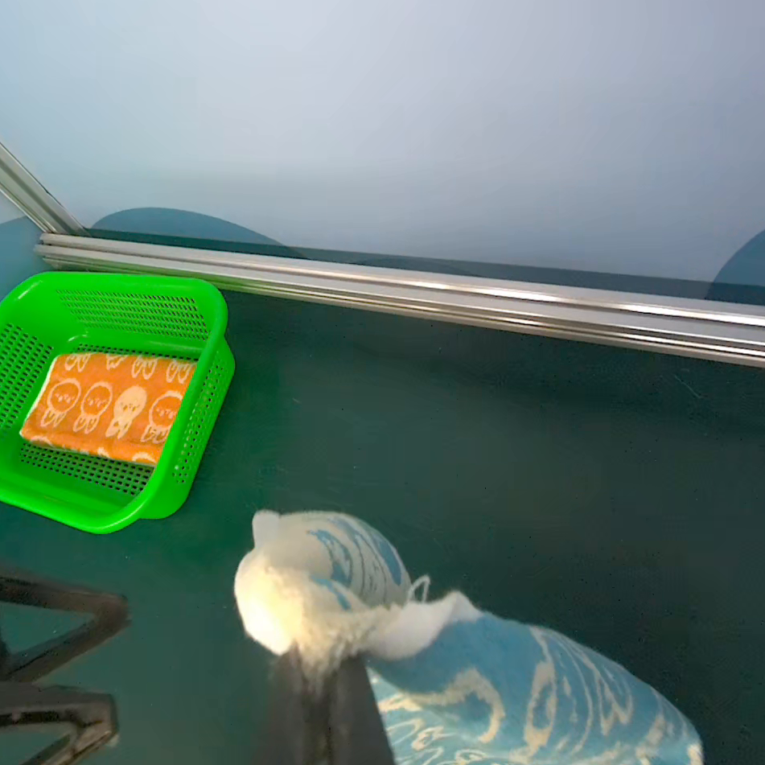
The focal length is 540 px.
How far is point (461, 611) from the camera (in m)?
0.119
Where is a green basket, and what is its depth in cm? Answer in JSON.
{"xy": [63, 313], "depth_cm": 74.0}
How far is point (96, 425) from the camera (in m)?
0.663
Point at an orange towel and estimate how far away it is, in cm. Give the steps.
Position in the image: (105, 407)
Edges: (97, 454), (116, 354)
Size in the image = √((116 - 97)² + (454 - 354)²) = 102 px
Physical size ≈ 12.7 cm
Distance from the camera = focal length × physical size / size in the image = 540 × 12.7 / 102 = 67.2 cm
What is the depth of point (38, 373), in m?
0.743
